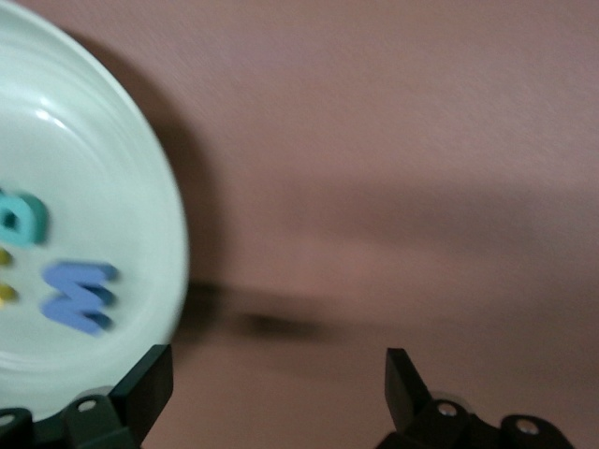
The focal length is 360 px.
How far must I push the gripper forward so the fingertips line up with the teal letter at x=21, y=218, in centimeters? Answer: 1.4
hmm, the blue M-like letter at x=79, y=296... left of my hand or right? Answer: left
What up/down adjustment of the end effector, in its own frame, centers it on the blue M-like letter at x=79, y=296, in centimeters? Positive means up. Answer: 2.6
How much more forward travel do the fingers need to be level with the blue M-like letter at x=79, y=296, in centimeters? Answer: 1.9
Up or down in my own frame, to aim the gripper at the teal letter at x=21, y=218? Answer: up
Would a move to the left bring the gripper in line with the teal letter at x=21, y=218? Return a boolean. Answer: True
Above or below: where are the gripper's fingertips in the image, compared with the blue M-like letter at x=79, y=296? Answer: Below
